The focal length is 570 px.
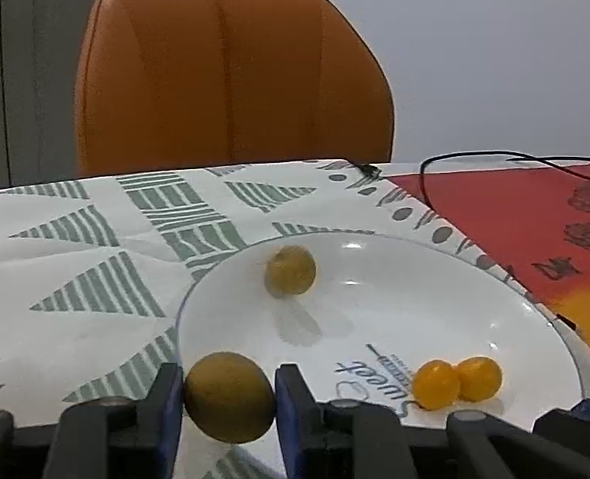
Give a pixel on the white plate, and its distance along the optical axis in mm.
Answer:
(504,298), 326 mm

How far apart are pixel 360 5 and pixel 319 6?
0.580 meters

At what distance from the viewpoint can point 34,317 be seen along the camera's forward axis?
0.300 metres

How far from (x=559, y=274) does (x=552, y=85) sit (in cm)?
58.9

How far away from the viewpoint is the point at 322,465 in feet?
0.327

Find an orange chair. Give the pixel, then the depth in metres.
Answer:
[229,76], 0.773 metres

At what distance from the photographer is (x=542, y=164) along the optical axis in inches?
27.35

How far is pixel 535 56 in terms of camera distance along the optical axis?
917mm

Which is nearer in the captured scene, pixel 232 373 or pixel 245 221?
pixel 232 373

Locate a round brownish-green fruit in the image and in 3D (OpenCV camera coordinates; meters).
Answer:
(229, 395), at (-0.015, 0.037, 0.129)

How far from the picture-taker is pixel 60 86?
1499mm

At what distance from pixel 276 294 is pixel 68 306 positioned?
0.400ft

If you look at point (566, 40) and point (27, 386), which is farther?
point (566, 40)

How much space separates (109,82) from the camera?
61.3 cm

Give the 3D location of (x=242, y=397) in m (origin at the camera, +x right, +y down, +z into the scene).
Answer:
(-0.012, 0.037, 0.130)

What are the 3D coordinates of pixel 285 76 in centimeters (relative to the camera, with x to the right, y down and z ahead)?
(-1.1, -23.6, 80.3)

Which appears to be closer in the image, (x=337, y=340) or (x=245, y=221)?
(x=337, y=340)

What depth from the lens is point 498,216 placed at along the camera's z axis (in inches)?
20.76

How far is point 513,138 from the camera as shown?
3.300 feet

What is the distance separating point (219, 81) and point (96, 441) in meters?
0.727
